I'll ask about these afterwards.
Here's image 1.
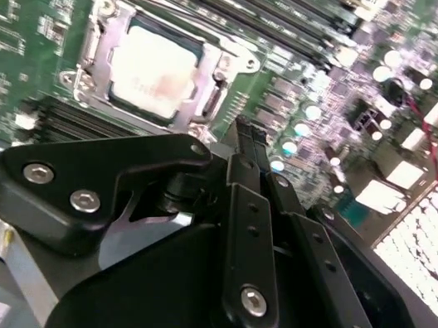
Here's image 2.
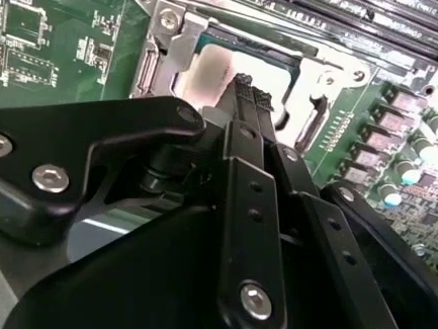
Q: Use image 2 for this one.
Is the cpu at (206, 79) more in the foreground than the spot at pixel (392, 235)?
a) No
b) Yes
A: a
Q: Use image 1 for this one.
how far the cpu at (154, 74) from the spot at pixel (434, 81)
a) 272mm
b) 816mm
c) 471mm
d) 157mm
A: d
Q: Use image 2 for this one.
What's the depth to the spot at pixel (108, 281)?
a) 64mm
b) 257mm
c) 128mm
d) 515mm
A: a
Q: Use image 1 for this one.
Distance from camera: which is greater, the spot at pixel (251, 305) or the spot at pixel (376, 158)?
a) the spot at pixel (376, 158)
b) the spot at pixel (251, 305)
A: a
